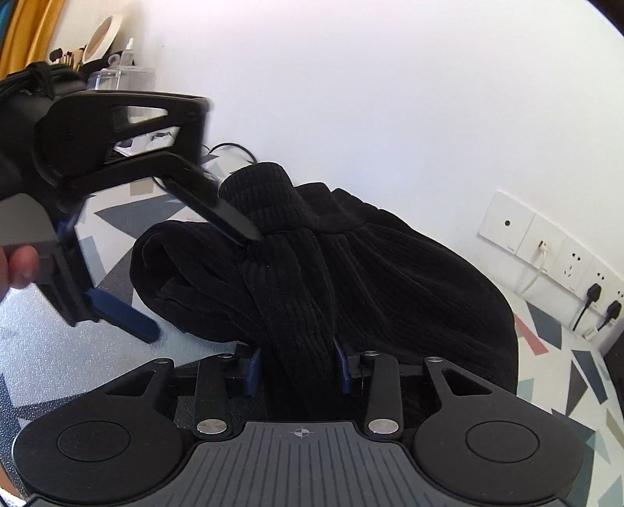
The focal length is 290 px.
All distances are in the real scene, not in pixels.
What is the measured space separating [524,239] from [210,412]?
57.8cm

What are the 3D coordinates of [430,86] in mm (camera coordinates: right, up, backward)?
(241, 329, -404)

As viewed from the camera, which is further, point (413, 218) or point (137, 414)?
point (413, 218)

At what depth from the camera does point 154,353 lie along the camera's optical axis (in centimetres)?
19.9

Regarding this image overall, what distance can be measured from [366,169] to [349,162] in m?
0.04

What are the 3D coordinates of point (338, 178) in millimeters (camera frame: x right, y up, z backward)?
(86, 187, -569)

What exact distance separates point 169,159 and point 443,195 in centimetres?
49.4

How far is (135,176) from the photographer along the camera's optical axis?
0.396 feet

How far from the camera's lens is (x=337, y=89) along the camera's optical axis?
0.49 metres

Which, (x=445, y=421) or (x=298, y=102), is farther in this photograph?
(x=298, y=102)

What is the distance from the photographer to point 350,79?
1.532 ft

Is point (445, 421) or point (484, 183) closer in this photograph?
point (445, 421)

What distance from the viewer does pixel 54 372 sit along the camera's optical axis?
0.15 metres

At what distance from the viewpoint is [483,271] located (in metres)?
0.49

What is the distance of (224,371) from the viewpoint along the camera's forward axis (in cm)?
9.2

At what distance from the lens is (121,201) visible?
0.40 metres

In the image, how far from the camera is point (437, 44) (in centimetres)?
35.9

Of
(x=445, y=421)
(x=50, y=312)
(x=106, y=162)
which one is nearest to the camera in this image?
(x=445, y=421)

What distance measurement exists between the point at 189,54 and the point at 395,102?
59.0 centimetres

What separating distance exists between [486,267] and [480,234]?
68 mm

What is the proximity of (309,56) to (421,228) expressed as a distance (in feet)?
1.37

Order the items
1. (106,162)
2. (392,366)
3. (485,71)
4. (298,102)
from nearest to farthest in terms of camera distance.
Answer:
(392,366)
(106,162)
(485,71)
(298,102)

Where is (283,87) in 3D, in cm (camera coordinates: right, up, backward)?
(-2.6, 39.1, -53.3)
